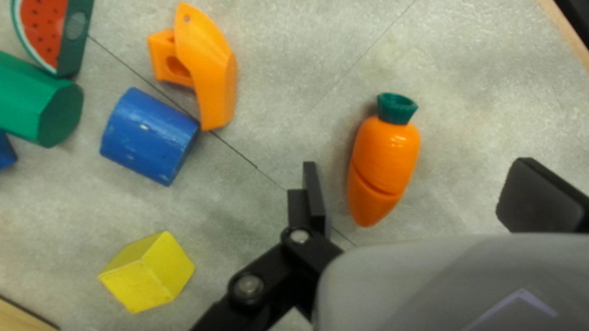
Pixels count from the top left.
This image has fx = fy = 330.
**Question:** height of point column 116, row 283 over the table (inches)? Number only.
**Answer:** 1.1

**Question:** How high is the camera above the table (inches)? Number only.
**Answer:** 7.3

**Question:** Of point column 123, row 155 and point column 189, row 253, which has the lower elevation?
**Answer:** point column 189, row 253

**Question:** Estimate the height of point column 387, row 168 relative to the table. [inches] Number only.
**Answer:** 1.3

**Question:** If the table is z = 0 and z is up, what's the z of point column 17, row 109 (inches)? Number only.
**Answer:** 1.4

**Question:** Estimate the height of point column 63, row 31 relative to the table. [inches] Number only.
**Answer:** 0.7

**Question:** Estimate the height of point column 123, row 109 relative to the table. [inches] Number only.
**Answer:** 1.1

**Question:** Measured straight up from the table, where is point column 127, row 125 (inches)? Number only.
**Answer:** 1.2

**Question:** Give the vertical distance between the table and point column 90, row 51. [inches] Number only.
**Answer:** 0.0

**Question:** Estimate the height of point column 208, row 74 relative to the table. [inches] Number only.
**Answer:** 1.1

